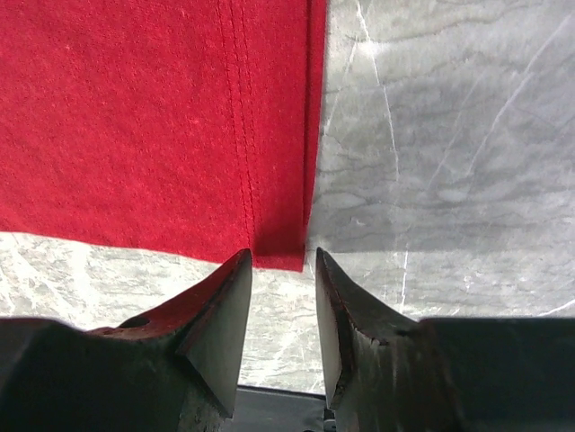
**Question:** How far apart are the point at (x=256, y=240) and the point at (x=78, y=186) in real space, point to point?
1. 4.6 cm
2. 7.9 cm
3. 2.7 cm
4. 1.6 cm
**Answer:** 2

**Question:** How far apart are the point at (x=234, y=69) and the point at (x=75, y=283) in real space, point to point?
1. 69.8 cm
2. 17.2 cm
3. 34.7 cm
**Answer:** 2

**Question:** How far apart are the point at (x=270, y=49) and the point at (x=85, y=67) in real space, point to point?
1. 6.2 cm
2. 20.4 cm
3. 3.4 cm
4. 11.3 cm
**Answer:** 1

**Question:** Given the point at (x=270, y=49) and the point at (x=344, y=225), return the one farther from the camera.
1. the point at (x=344, y=225)
2. the point at (x=270, y=49)
**Answer:** 1

**Question:** Tell me how far into the scene the point at (x=75, y=283) sits, measured from the camera.
1. 20.7 cm
2. 13.9 cm
**Answer:** 1

**Question:** How far is the point at (x=256, y=240) beyond the point at (x=234, y=69) as seen from the camera?
1. 4.8 cm
2. 10.3 cm
**Answer:** 1

